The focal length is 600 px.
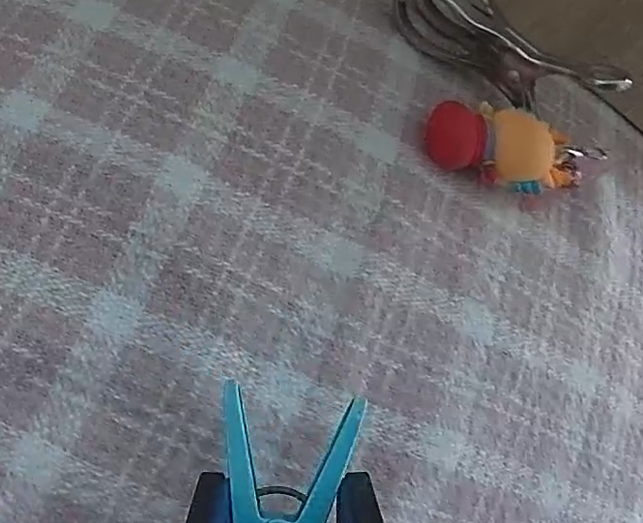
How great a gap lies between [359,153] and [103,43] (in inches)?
2.73

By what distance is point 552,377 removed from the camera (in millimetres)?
152

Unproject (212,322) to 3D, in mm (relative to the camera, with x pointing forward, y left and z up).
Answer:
(122, 23, -13)

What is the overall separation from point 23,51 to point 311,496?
119mm

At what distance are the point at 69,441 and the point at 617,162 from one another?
0.193 m

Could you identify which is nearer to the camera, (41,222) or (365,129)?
(41,222)

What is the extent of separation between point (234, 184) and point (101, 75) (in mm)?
42

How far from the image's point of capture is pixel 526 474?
0.140m

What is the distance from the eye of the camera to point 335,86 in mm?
153

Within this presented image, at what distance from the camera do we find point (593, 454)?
0.494 feet

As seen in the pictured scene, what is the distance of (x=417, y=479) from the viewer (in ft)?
0.420

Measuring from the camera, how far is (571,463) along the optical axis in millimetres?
147

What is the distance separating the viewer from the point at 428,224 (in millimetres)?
151

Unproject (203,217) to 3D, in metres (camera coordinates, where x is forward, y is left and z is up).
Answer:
(0.128, 0.026, 0.010)

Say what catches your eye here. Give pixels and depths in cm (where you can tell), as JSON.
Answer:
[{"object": "toy keychain", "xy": [500, 150], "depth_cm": 16.1}, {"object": "blue clothespin", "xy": [282, 521]}]

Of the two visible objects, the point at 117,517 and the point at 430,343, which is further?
the point at 430,343

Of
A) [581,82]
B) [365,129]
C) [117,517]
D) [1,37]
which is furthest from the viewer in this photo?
[581,82]

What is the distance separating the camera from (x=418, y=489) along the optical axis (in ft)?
0.418
